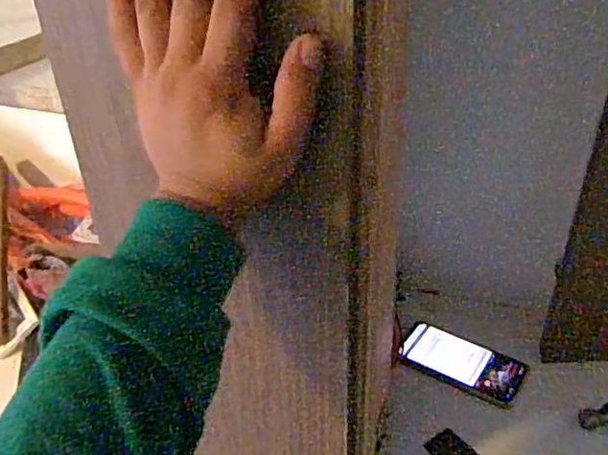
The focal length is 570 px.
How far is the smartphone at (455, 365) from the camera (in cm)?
74.8
